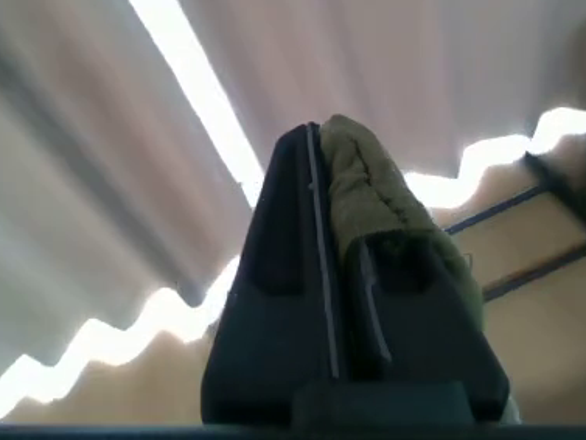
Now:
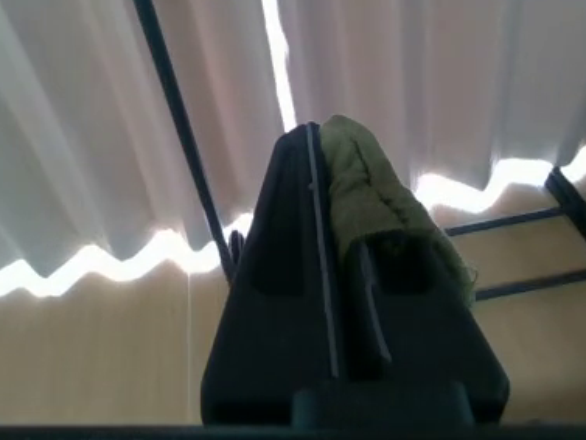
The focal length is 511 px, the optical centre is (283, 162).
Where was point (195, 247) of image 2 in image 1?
[190, 306]
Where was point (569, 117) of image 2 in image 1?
[528, 91]
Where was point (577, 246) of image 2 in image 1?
[564, 223]
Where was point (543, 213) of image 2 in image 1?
[524, 195]
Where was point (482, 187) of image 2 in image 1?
[455, 176]
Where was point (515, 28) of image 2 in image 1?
[455, 27]
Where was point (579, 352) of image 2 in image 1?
[584, 336]
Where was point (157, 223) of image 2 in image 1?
[146, 291]
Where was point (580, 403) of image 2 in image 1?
out of view
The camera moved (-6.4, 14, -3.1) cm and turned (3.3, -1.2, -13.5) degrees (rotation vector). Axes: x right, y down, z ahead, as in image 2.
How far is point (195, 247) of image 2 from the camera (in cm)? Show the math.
Same point in image 1: (190, 306)
Lens distortion: small
Corrected for the turn = (190, 306) rotated by (-3.3, 1.2, 13.5) degrees = (165, 312)
Shift in y = 312 - 247 = 65 px
Pixels from centre = 312 - 162 = 150 px
Depth = (focal length * move down - pixels from centre * move ahead) / shift = (511 * 14 - 150 * (-3.1)) / 65 = (7154 - (-465)) / 65 = 7619 / 65 = 117.2 cm
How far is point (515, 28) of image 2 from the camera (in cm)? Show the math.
Same point in image 1: (455, 27)
Lens distortion: small
Corrected for the turn = (455, 27) rotated by (-3.3, 1.2, 13.5) degrees = (488, 102)
Shift in y = 102 - 28 = 74 px
Pixels from centre = 102 - 162 = -60 px
Depth = (focal length * move down - pixels from centre * move ahead) / shift = (511 * 14 - (-60) * (-3.1)) / 74 = (7154 - 186) / 74 = 6968 / 74 = 94.2 cm
